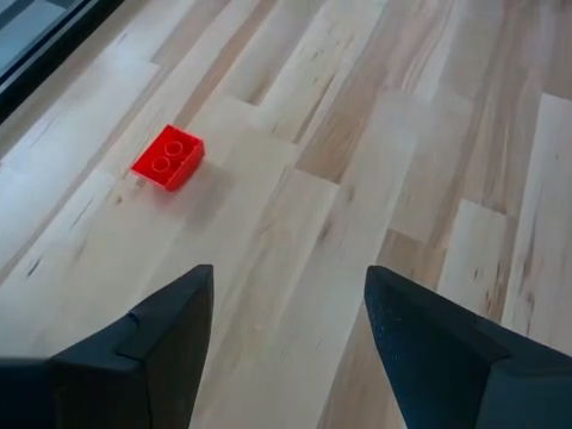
How much further along its pointing direction must the tool tip go to reach the level of the small red block?
1) 7.0 in
2) 10.7 in
1)
What left-right shift would put the TCP in line with the small red block?
1) right 3.1 in
2) left 3.1 in
2)
